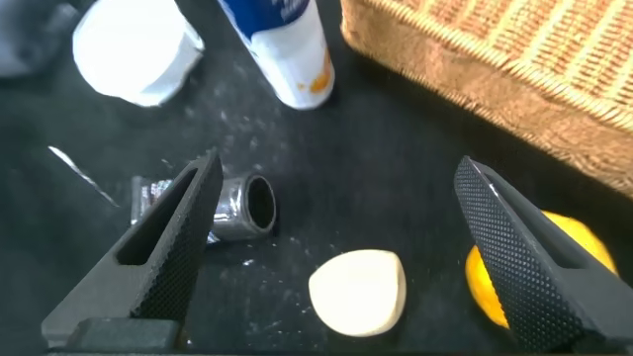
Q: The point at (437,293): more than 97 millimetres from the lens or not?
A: yes
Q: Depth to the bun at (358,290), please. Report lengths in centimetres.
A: 19.7 centimetres
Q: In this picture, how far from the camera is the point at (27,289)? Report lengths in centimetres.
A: 28.0 centimetres
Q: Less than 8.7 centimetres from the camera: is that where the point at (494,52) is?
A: no
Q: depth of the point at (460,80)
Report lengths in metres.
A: 0.217 metres
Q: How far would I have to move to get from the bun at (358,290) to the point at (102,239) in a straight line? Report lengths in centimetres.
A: 22.8 centimetres
